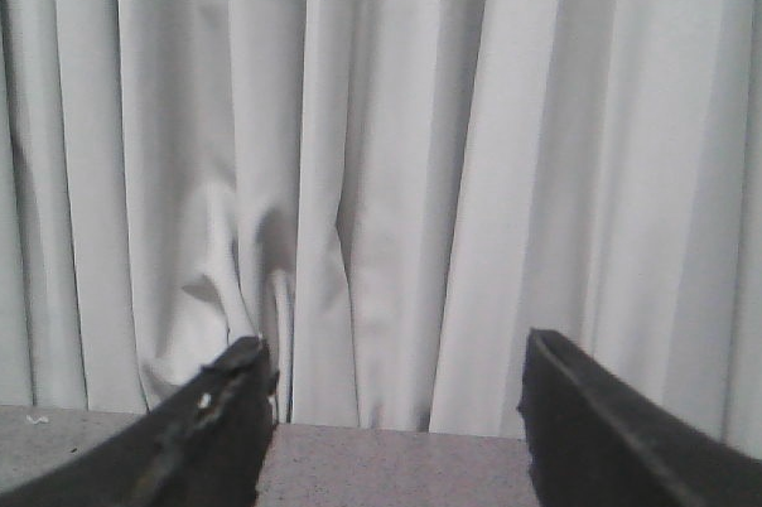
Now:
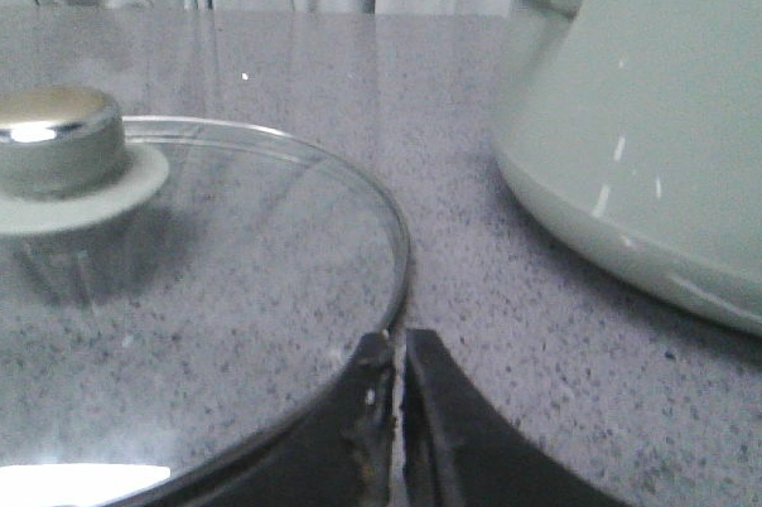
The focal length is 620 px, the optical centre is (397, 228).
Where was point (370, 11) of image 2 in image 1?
[423, 428]
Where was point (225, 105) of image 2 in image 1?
out of view
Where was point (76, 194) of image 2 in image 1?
out of view
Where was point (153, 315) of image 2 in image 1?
out of view
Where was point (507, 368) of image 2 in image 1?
out of view
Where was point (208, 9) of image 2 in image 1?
[287, 421]
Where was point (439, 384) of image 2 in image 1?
on the gripper
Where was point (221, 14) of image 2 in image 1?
[298, 431]
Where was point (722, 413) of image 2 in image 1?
out of view
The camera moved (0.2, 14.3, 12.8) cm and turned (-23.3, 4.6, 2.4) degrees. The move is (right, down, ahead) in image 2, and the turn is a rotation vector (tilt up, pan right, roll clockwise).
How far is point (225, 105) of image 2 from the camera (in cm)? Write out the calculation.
Same point in image 1: out of view, so can't triangulate
Estimated depth ≈ 39.0 cm
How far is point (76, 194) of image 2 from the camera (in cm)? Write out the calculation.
Same point in image 1: out of view, so can't triangulate
Estimated depth ≈ 20.7 cm
